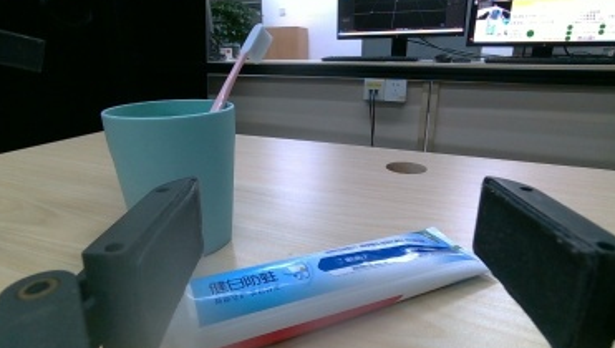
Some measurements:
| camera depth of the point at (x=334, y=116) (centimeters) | 157 |
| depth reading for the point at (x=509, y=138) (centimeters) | 136 |
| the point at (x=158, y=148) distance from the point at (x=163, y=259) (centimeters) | 15 |
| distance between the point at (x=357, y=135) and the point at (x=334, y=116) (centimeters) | 13 |
